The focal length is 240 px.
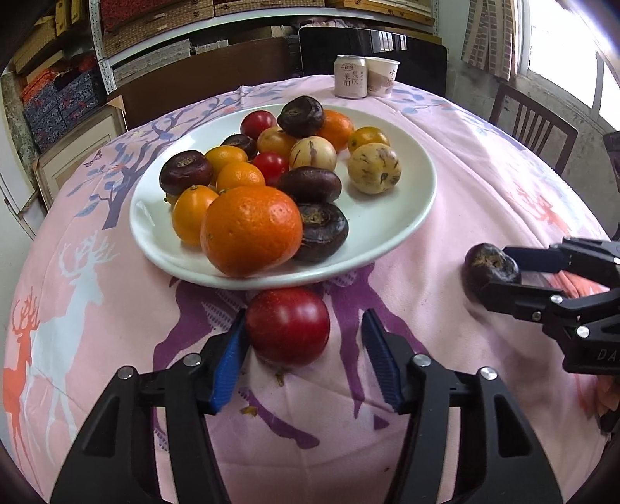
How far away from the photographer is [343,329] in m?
0.124

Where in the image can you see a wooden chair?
[531, 124]

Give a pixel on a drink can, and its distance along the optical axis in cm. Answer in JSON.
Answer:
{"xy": [350, 76], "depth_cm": 34.9}

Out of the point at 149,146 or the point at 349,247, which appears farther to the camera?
the point at 149,146

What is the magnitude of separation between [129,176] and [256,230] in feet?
0.982

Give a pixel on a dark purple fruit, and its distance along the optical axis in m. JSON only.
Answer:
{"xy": [490, 268], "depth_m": 0.114}

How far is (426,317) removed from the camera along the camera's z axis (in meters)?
0.123

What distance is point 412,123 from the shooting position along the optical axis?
300 millimetres

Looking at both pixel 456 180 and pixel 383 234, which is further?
pixel 456 180

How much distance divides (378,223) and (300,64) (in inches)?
45.93

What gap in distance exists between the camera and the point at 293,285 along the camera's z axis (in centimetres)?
10.4

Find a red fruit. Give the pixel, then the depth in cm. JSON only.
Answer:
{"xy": [288, 326], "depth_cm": 9.3}

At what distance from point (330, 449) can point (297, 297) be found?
7.6 cm

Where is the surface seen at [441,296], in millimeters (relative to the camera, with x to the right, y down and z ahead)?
(84, 25, 130)

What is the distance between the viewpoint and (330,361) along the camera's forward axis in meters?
0.113

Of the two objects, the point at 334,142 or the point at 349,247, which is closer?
the point at 349,247

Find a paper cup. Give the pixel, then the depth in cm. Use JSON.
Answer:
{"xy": [382, 76], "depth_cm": 35.4}

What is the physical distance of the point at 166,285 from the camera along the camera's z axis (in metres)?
0.142

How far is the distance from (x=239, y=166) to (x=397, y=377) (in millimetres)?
157

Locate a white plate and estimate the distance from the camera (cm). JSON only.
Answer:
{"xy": [382, 221], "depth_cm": 15.9}

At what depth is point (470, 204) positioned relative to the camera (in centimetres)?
18.2

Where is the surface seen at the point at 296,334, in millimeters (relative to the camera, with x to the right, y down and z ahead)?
(-4, 32, 93)

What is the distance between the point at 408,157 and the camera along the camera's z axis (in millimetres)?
184
